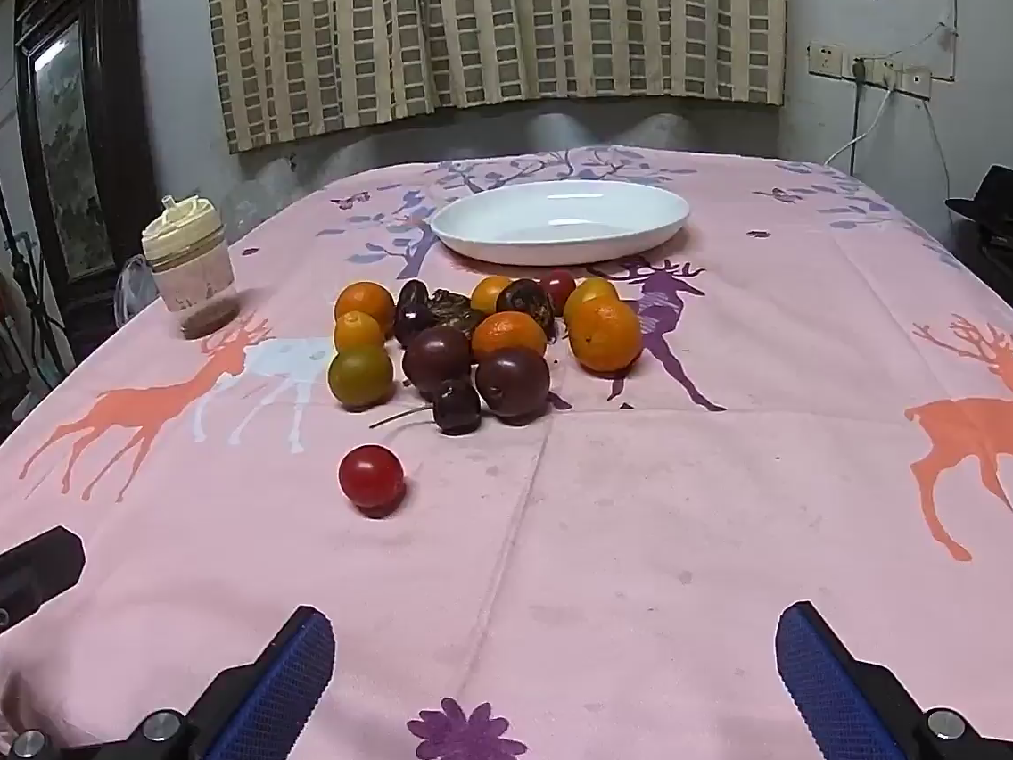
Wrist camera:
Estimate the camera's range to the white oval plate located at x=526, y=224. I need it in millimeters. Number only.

558

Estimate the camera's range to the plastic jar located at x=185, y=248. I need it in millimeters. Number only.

379

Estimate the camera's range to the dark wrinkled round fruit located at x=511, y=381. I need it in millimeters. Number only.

277

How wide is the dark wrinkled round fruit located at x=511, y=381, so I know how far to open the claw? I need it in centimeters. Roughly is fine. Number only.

4

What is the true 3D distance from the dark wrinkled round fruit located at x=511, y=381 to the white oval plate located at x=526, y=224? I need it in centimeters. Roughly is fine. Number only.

35

